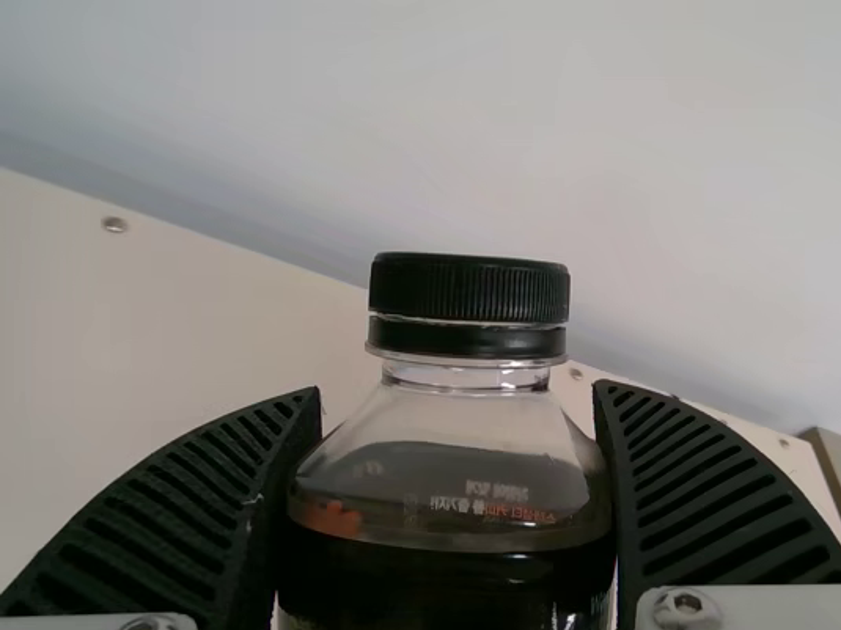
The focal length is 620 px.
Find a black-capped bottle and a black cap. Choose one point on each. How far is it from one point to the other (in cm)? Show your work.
Black-capped bottle: at (448, 549), depth ~ 8.5 cm
Black cap: at (505, 294), depth ~ 10.2 cm
Offset in the image plane ~ 3.8 cm
Depth offset = 10.2 - 8.5 = 1.7 cm
Total distance = sqrt(offset in the image plane**2 + depth offset**2) = sqrt(3.8**2 + 1.7**2) = 4.2 cm
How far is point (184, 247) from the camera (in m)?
0.44
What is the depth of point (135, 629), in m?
0.07
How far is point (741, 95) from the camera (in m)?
0.46
